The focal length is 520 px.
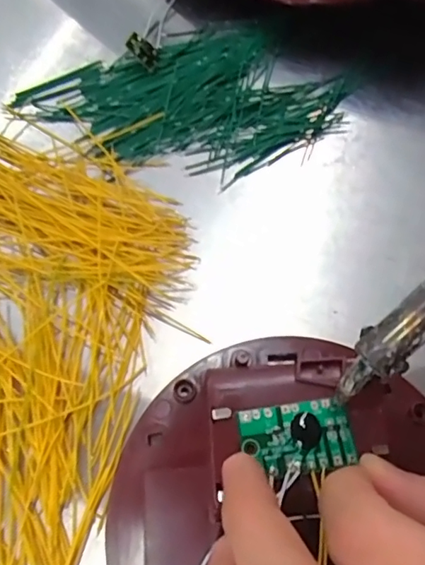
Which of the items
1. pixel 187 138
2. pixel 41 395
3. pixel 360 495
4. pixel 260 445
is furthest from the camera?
pixel 187 138

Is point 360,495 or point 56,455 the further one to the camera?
point 56,455

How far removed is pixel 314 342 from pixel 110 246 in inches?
3.40

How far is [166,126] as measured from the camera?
0.772 ft

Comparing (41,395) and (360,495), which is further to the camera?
(41,395)

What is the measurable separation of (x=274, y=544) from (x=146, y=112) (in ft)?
0.611

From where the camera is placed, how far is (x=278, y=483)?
161mm

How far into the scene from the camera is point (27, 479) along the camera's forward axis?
0.178 meters

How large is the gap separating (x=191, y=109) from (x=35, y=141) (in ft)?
0.236

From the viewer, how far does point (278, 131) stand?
237mm

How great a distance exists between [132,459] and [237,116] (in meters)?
0.154

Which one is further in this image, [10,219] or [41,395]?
[10,219]

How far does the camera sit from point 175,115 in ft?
0.779

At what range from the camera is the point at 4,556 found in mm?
170

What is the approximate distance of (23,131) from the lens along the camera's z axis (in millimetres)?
238

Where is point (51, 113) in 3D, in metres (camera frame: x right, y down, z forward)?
(-0.073, -0.078, 0.239)

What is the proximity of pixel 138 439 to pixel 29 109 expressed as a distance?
158mm

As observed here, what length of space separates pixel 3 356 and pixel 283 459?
0.105m

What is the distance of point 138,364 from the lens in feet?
0.648

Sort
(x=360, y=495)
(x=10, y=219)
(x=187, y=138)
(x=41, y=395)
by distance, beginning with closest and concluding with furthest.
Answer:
(x=360, y=495) → (x=41, y=395) → (x=10, y=219) → (x=187, y=138)

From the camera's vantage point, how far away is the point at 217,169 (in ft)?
0.762

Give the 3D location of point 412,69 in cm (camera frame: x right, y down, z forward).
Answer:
(10.5, -11.2, 27.2)

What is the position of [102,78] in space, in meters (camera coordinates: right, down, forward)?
(-0.053, -0.098, 0.249)
